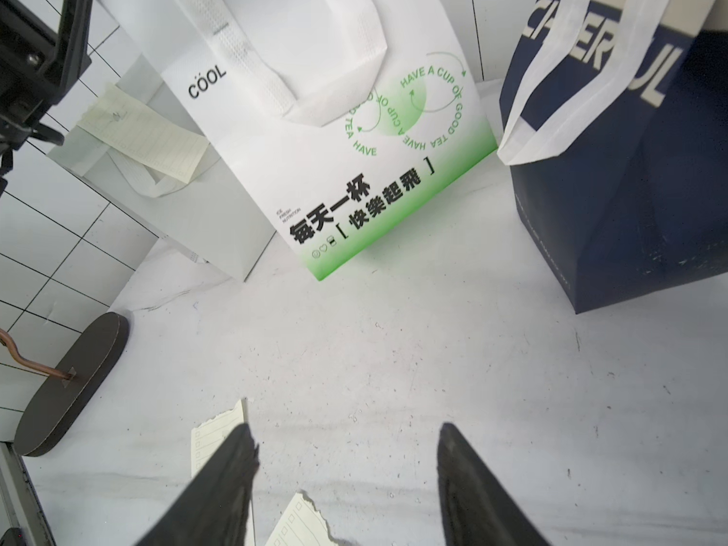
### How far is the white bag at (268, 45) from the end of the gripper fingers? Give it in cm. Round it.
25cm

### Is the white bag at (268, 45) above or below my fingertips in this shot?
above

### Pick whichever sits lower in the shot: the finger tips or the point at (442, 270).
the finger tips

